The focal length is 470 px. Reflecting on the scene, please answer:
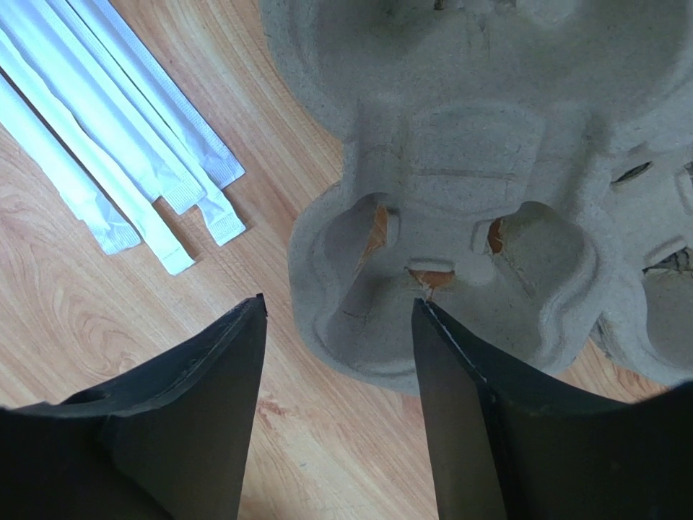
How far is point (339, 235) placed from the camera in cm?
14.5

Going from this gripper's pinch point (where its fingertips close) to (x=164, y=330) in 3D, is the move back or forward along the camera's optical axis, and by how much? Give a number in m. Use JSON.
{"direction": "forward", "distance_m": 0.060}

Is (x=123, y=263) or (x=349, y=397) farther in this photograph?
(x=349, y=397)

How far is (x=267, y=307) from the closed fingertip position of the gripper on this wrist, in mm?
71

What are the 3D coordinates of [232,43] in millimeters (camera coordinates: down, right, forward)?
(-87, -46, 186)

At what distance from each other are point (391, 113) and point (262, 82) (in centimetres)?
9.4

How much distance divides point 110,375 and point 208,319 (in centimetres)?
5.3

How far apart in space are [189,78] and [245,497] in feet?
0.653

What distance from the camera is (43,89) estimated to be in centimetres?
18.0

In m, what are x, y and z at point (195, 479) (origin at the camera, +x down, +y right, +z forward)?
(0.038, -0.026, 0.081)

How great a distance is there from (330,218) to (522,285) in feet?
0.247

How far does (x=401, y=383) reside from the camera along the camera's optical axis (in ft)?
0.580

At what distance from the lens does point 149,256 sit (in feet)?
0.661

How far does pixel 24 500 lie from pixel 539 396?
69 mm

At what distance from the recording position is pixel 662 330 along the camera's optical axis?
17.7 cm

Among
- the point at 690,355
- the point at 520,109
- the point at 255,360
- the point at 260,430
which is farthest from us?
the point at 260,430

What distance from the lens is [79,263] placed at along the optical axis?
19.9cm

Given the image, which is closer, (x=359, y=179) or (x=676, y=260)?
(x=359, y=179)

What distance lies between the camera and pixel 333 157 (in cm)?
20.0

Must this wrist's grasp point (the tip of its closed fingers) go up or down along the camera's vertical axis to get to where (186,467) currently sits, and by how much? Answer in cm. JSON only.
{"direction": "down", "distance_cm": 1.8}

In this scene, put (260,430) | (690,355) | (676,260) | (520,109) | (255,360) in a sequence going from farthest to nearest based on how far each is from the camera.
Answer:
(260,430) → (676,260) → (690,355) → (255,360) → (520,109)

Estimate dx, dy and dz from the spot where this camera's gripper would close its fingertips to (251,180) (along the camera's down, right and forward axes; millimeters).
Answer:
(-51, -38, 49)

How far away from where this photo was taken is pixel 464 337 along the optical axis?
0.109m

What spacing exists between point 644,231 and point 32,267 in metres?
0.259

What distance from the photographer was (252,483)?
9.09 inches

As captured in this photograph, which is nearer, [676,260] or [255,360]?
[255,360]

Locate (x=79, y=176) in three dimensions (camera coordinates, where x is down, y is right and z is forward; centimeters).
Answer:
(-3.4, -11.0, 18.9)
